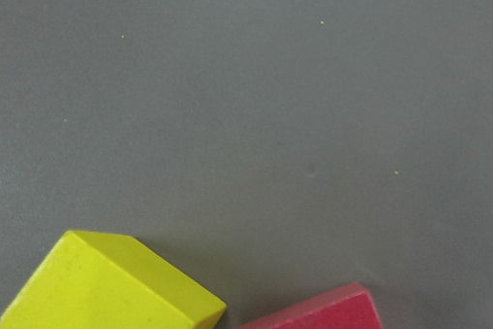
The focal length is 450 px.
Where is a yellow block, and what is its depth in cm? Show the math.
Location: (106, 315)
Edge pixels: (7, 309), (224, 309)
Size in the image = 224 - 7 = 217 px
Real size: about 6.8 cm
Distance = focal length * real size / size in the image = 450 * 6.8 / 217 = 14.1 cm
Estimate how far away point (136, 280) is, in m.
0.134
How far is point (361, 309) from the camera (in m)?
0.129
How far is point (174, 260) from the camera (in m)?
0.184
